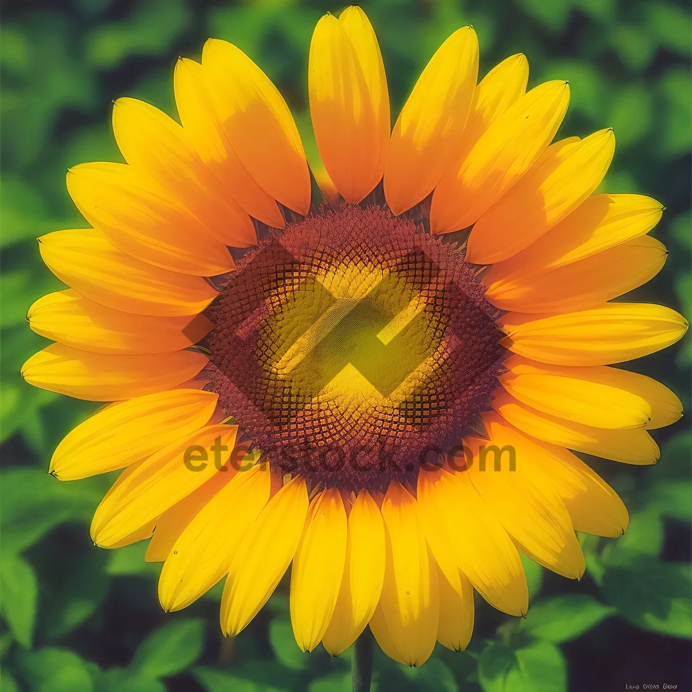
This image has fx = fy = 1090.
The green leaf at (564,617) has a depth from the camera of 287 mm.
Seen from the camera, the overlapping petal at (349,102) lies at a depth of 263 mm.
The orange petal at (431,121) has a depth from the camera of 261 mm.
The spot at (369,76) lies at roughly 260 mm from the camera.
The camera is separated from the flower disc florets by 285 mm.
